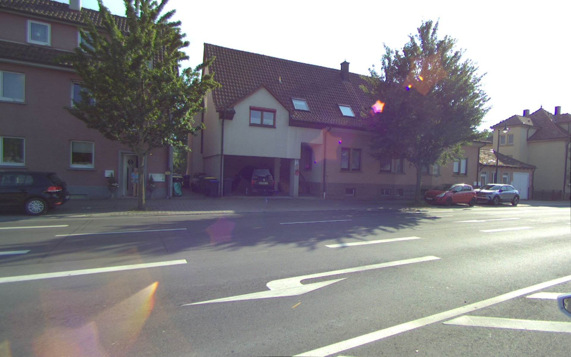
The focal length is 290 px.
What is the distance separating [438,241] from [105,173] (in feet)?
48.1

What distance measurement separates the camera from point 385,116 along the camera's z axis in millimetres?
16867

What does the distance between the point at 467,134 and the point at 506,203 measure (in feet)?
23.6

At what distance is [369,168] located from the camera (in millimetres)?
21394

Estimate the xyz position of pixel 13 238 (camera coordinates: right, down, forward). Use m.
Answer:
(-6.18, 1.25, 6.60)

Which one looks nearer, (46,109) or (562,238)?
(562,238)

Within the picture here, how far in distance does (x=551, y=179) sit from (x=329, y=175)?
96.0 feet

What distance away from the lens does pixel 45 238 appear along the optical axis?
6.75m

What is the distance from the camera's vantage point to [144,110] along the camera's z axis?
38.8 ft

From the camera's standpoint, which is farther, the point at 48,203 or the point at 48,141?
the point at 48,141

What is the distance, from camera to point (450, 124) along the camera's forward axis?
656 inches

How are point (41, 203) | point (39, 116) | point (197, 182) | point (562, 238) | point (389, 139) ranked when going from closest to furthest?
point (562, 238)
point (41, 203)
point (39, 116)
point (389, 139)
point (197, 182)

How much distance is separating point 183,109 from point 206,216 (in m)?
4.50

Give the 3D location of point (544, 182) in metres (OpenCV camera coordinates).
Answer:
(29.08, 0.22, 33.22)

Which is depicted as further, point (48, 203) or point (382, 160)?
point (382, 160)

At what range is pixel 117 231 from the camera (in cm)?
763

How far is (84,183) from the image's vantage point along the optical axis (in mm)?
14126

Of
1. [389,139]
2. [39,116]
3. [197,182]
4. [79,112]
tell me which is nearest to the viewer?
[79,112]

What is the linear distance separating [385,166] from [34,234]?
809 inches

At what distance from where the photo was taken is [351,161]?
21073mm

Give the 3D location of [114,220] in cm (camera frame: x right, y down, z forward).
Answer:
(-560, 124, 945)

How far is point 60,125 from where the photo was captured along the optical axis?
44.8ft

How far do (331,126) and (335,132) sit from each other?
0.69 meters
